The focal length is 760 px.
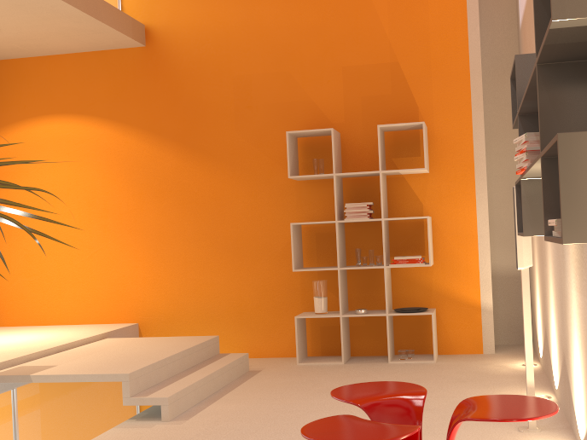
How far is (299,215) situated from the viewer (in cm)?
687

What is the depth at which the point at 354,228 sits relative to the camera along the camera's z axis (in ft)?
22.1

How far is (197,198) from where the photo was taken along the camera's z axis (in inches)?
280

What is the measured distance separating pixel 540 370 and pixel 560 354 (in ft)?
4.32

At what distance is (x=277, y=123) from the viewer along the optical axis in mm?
6931

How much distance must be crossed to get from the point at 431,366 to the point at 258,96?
2.87 metres

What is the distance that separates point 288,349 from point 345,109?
7.31ft

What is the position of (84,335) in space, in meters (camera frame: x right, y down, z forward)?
(-1.75, 0.97, 6.48)

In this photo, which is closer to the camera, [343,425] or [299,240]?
[343,425]

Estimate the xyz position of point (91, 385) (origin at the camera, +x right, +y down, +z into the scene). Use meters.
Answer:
(-1.68, 1.39, 6.42)

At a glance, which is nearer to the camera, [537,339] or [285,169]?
[537,339]

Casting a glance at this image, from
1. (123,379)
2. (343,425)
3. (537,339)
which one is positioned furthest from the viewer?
(537,339)

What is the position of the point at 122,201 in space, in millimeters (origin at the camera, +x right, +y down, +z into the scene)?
(-1611, -172, 7283)

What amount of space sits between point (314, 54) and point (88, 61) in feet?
7.22

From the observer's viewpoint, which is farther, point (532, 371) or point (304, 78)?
point (304, 78)

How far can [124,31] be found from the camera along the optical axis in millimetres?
6817

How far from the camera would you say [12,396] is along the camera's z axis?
5.37m

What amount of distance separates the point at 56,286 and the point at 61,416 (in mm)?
1786

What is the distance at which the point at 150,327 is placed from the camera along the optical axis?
7205 mm

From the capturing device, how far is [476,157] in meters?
6.50

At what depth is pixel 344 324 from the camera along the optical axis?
6.47 metres

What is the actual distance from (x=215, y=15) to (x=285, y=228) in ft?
6.80

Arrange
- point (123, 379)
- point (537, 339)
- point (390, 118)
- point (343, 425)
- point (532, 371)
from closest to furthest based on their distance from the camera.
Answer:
1. point (343, 425)
2. point (532, 371)
3. point (123, 379)
4. point (537, 339)
5. point (390, 118)
